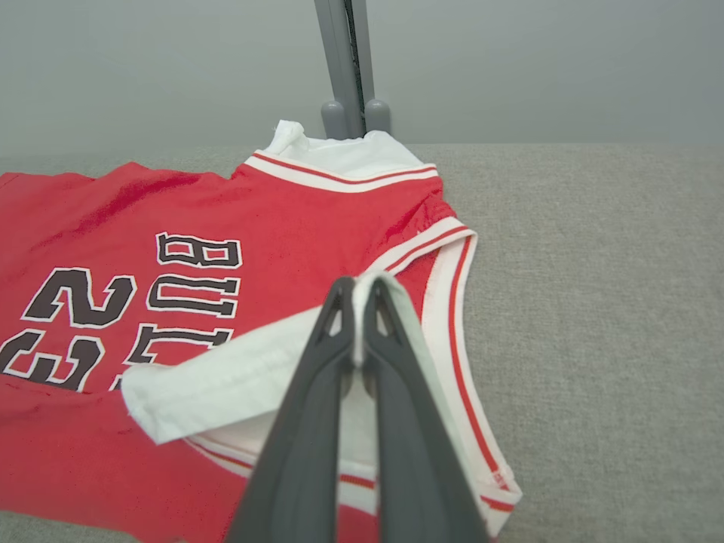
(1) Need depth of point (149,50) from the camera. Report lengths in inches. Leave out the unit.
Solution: 21.3
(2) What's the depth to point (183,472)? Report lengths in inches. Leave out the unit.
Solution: 6.8
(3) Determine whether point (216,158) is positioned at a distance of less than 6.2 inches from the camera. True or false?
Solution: false
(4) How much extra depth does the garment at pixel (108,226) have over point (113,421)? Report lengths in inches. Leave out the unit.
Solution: 3.7
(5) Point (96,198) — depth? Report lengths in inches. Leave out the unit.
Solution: 11.4
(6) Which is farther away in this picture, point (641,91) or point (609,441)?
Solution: point (641,91)
